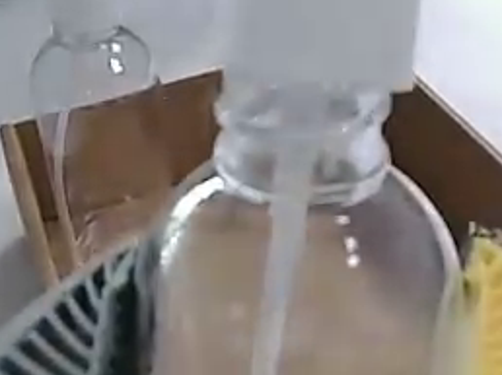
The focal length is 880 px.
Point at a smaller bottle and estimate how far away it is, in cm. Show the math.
Location: (94, 80)
Endpoints: (32, 80), (151, 66)
Apparent size = √((151 - 32)² + (80 - 66)²) = 120 px
Physical size ≈ 3.9 cm
Depth = focal length · physical size / apparent size = 880 · 3.9 / 120 = 28.6 cm
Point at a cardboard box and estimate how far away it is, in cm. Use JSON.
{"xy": [440, 150], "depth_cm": 32.9}
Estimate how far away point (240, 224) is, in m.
0.102
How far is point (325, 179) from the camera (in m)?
0.099
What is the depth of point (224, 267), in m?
0.104
